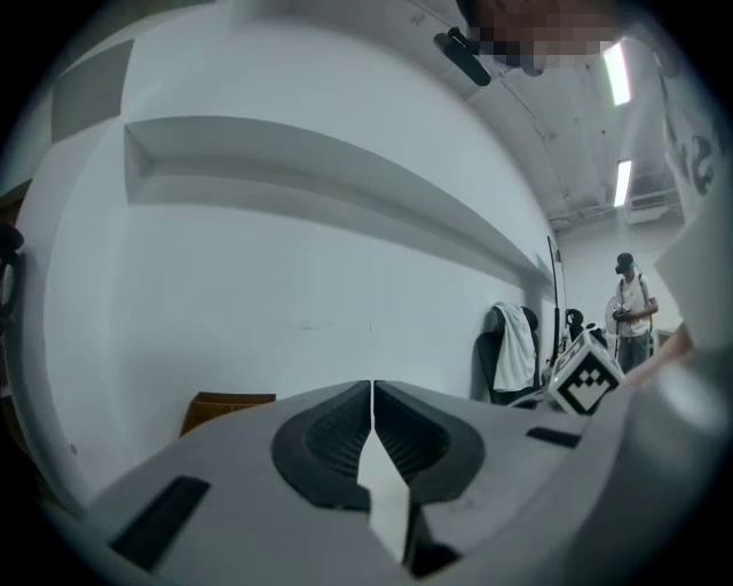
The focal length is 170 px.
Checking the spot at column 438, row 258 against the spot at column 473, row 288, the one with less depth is the spot at column 438, row 258.
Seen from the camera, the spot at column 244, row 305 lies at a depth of 35.3 cm.
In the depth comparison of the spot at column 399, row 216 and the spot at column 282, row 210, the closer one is the spot at column 282, row 210.
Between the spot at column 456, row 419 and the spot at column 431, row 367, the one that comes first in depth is the spot at column 456, row 419.
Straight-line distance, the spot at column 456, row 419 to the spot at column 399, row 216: 62.9 cm.
